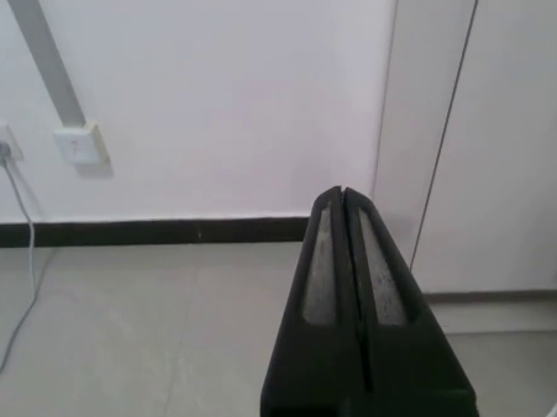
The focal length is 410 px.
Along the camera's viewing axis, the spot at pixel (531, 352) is 782mm out.
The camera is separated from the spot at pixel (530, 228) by 611mm.
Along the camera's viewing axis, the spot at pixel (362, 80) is 769mm out.
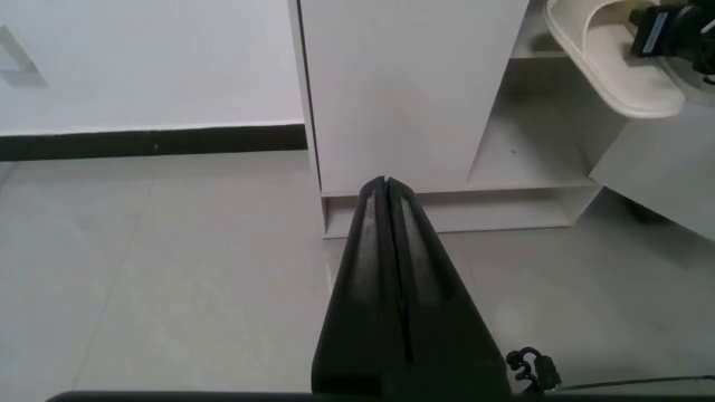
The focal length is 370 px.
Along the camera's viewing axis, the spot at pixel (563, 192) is 791mm out.
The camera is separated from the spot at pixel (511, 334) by 664mm.
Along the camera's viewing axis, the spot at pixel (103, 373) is 623mm out.
